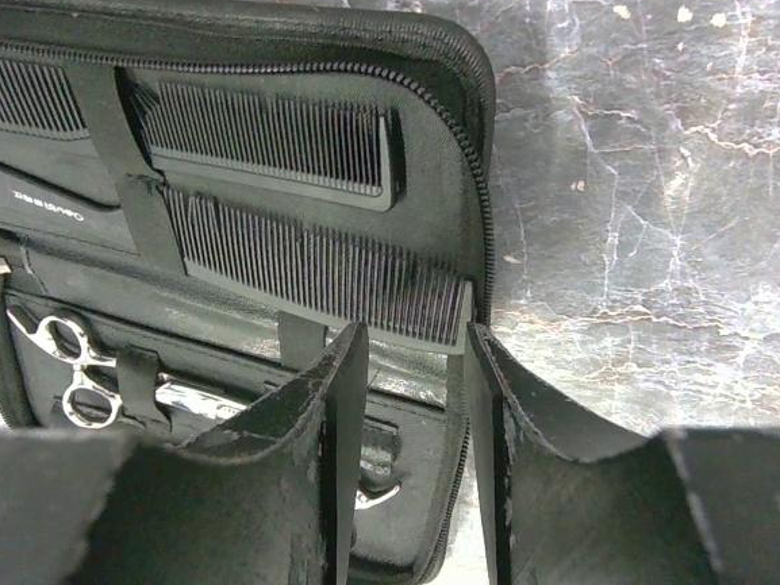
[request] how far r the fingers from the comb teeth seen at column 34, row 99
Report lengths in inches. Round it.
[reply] Estimated at 6in.
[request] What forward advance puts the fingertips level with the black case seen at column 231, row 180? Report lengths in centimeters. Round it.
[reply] 4cm along the approach axis.
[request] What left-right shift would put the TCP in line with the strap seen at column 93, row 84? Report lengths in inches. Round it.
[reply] From here, 4in to the left.
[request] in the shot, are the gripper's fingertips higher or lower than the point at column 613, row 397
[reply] In the shot, the gripper's fingertips appear higher than the point at column 613, row 397.
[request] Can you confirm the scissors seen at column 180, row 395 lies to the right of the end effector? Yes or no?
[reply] no
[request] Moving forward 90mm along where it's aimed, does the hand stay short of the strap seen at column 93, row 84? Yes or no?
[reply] no
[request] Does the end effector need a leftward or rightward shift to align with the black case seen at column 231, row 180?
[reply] Left!
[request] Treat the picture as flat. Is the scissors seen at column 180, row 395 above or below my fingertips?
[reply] In the picture, the scissors seen at column 180, row 395 is below the fingertips.
